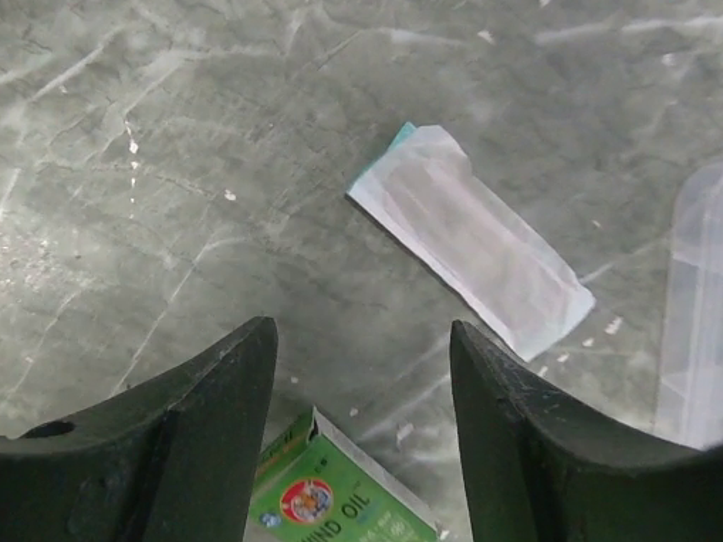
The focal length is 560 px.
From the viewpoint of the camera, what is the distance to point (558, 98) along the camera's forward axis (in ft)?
0.537

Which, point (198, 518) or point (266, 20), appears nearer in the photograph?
point (198, 518)

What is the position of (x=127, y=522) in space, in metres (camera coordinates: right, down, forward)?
(-0.028, 0.030, 0.068)

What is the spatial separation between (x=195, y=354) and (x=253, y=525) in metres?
0.064

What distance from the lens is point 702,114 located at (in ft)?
0.577

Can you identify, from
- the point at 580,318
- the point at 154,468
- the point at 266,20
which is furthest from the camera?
the point at 580,318

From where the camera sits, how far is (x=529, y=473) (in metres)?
0.074

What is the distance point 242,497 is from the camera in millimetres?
122

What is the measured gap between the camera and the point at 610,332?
7.58 inches

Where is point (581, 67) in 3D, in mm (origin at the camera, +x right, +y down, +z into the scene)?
(66, -61, 162)

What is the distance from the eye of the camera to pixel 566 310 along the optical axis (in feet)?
0.585

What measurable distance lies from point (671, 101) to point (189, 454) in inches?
6.79

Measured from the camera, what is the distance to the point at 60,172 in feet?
0.463

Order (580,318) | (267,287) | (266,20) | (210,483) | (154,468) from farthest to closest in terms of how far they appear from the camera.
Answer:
(580,318)
(267,287)
(266,20)
(210,483)
(154,468)

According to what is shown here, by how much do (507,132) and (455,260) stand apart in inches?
1.62

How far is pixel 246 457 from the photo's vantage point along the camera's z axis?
12.5 cm

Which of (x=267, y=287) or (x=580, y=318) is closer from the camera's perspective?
(x=267, y=287)

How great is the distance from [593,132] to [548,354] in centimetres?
7.5

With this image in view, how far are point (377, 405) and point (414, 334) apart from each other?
0.087 ft

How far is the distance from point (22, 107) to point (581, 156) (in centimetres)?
15.5

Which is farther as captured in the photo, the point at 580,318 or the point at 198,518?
the point at 580,318

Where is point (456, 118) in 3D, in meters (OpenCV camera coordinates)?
(0.028, -0.044, 0.159)

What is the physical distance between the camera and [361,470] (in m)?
0.163
